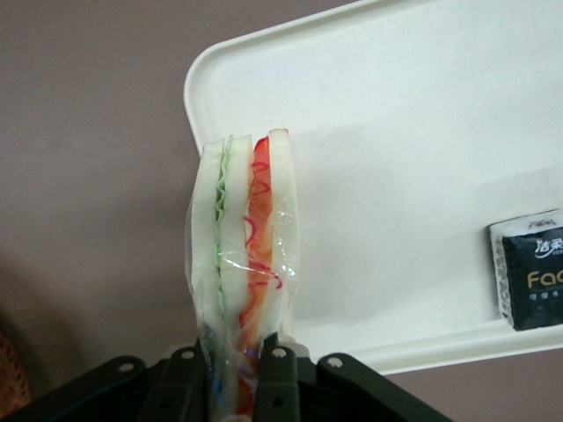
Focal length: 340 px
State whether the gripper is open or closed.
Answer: Closed on an object.
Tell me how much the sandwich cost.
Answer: Can't tell from the photo.
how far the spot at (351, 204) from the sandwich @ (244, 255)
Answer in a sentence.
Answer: I get 124 mm.
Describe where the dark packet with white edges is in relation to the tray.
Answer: The dark packet is on the tray.
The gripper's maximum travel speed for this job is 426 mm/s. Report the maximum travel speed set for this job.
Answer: The maximum travel speed is 426 mm/s.
